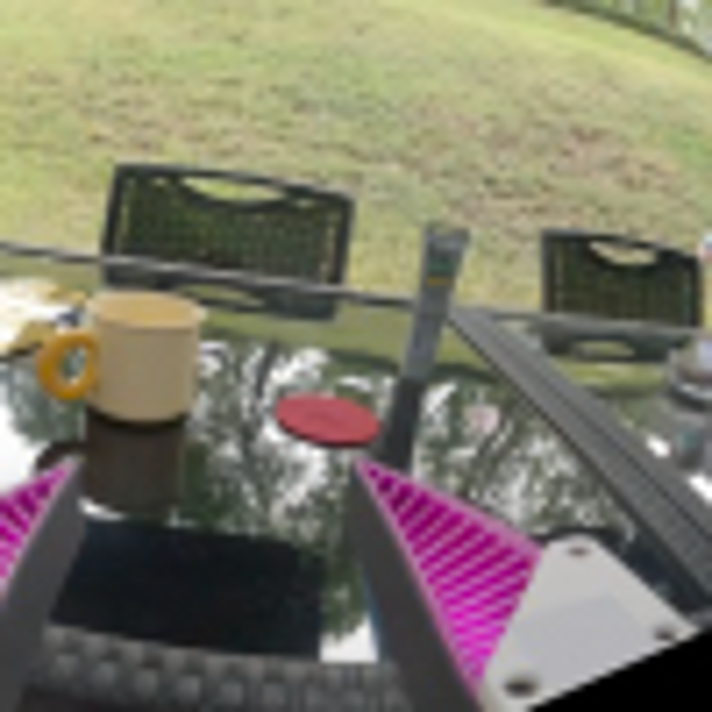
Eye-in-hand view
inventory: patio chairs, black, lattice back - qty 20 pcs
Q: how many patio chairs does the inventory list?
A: 20 pcs
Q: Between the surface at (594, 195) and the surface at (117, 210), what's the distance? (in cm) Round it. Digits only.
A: 353
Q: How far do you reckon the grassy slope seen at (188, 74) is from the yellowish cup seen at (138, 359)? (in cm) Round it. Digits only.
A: 362
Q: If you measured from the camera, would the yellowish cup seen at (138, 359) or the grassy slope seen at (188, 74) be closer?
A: yellowish cup
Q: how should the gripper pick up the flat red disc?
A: pinch it by its edges
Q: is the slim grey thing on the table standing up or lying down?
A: it's standing upright.
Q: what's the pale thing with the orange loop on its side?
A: mug
